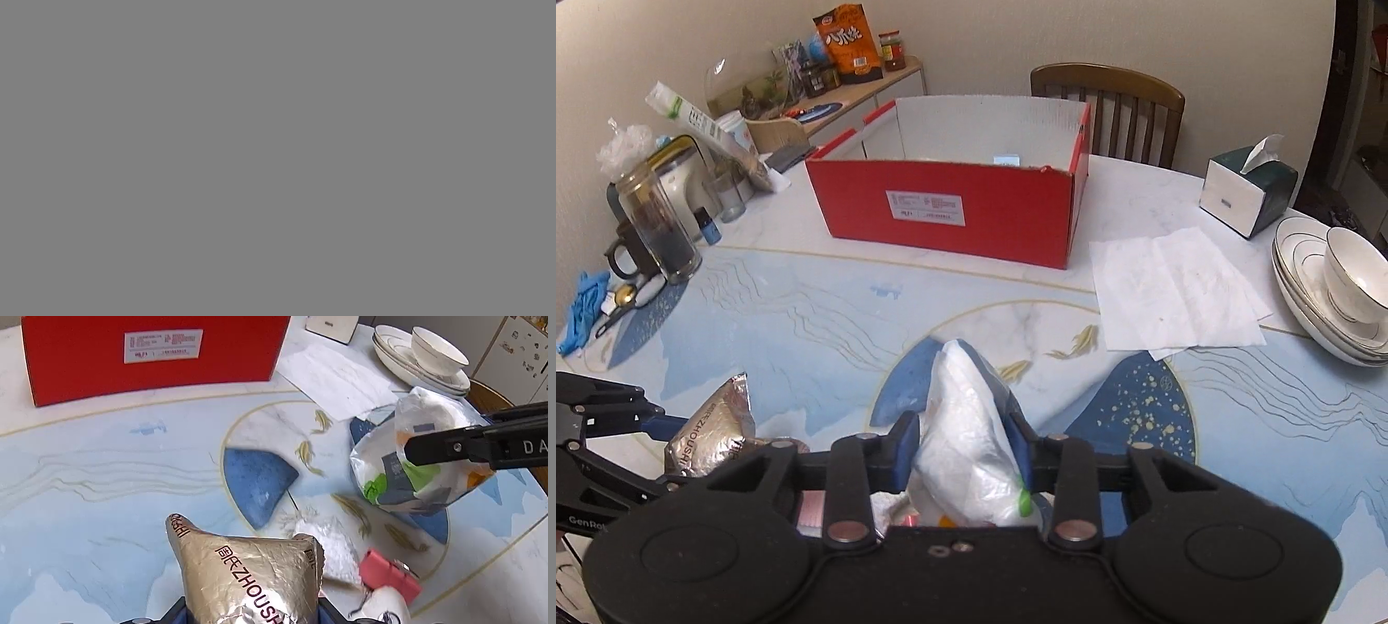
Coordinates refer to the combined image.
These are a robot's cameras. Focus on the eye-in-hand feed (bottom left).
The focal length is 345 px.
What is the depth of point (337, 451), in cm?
35.0
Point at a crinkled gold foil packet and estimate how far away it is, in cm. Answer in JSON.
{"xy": [253, 584], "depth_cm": 13.4}
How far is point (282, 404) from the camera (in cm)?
38.3
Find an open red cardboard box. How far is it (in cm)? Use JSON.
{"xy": [156, 350], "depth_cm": 30.9}
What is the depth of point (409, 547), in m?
0.292
